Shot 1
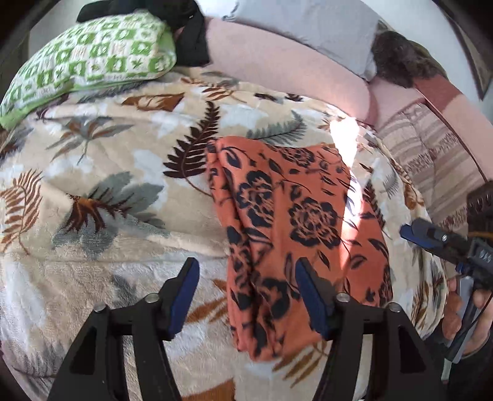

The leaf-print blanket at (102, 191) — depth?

about 0.184 m

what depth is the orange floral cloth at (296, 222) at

about 0.187 m

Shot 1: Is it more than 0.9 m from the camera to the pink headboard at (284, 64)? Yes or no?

no

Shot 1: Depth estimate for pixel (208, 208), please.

about 0.222 m

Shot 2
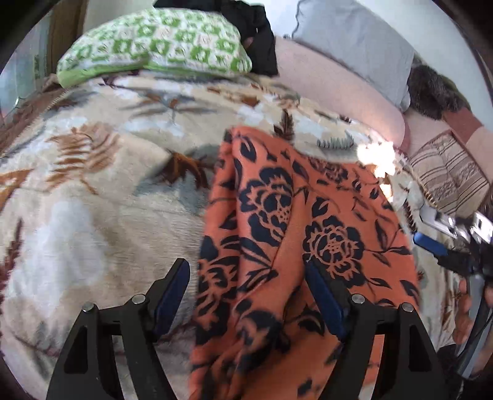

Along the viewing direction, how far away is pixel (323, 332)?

about 0.092 m

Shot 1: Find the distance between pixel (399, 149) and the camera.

about 0.522 m

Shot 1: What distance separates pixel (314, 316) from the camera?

about 0.076 m

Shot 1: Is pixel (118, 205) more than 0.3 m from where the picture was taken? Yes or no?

no

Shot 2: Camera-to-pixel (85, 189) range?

about 0.128 m

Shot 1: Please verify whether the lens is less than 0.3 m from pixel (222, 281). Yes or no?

yes

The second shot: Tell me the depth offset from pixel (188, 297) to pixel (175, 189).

about 0.054 m

